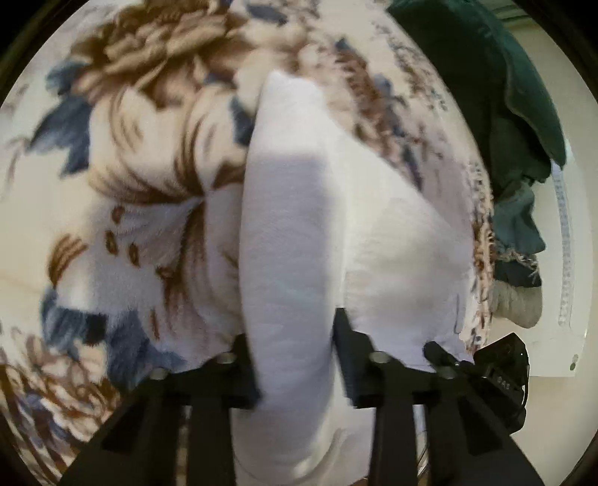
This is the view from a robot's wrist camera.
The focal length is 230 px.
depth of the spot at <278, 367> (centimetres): 8.9
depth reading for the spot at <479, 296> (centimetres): 35.9
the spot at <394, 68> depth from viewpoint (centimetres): 23.2
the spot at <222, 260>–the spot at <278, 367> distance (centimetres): 5.9
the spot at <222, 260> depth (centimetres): 11.2
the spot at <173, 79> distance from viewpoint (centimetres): 9.0
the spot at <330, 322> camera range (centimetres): 11.0
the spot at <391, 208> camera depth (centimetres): 17.7
